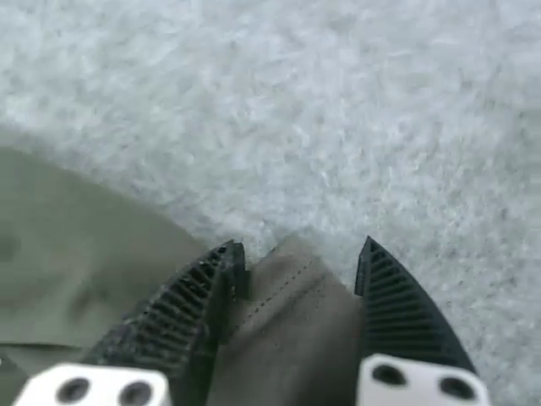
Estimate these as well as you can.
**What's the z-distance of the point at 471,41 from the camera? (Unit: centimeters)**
Depth: 14.2 cm.

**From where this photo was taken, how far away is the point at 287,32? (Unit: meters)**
0.144 m from the camera.

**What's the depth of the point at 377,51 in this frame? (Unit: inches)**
About 5.6 in.

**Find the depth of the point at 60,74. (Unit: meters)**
Somewhere near 0.145 m.

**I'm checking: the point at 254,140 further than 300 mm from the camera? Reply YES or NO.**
NO

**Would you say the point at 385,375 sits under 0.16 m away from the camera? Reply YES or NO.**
YES

